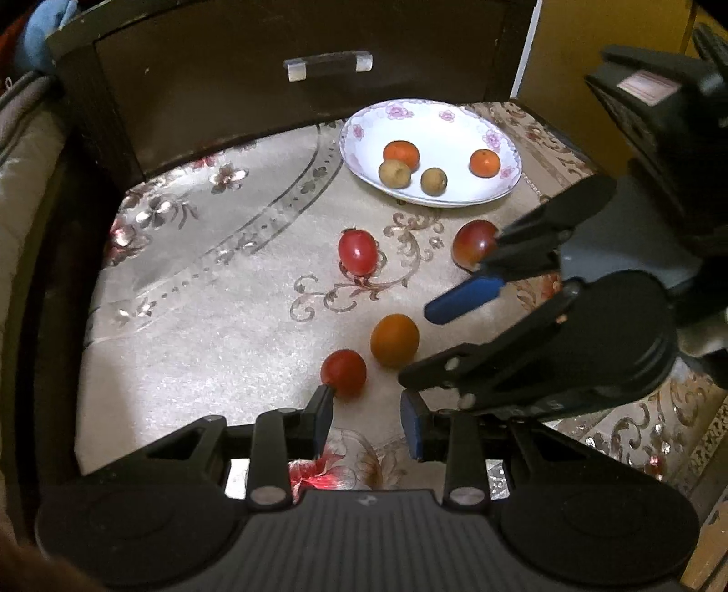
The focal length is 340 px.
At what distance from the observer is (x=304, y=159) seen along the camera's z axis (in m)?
0.323

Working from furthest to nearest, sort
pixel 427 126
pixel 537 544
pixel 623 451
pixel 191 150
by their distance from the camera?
pixel 427 126
pixel 191 150
pixel 623 451
pixel 537 544

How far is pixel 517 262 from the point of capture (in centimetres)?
16.8

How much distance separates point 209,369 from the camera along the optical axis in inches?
8.51

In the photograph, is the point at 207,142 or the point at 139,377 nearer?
the point at 139,377

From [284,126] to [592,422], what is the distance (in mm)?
417

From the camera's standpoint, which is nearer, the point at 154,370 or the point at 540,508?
the point at 540,508

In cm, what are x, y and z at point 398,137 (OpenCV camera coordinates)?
(3.5, -19.7, 33.6)

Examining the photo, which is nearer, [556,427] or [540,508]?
[540,508]

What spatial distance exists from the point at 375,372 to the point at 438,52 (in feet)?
1.216

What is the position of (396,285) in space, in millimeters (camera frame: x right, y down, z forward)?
(23, -23, 259)

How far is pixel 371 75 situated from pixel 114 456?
43.5 centimetres

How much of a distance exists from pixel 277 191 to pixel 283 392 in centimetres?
19.4

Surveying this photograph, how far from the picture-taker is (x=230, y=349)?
0.225 metres

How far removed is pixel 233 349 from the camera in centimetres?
22.5

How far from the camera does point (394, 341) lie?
20.9cm

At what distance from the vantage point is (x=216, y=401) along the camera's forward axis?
20.6 centimetres

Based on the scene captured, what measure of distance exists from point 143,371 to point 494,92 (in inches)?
20.68

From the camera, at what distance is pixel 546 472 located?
62 mm

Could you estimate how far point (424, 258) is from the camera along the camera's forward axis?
0.897ft

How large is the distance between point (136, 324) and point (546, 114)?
1.070 meters

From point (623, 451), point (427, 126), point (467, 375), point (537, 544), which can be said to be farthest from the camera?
point (427, 126)

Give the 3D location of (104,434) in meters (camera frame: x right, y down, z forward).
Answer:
(-0.181, 0.082, 0.171)
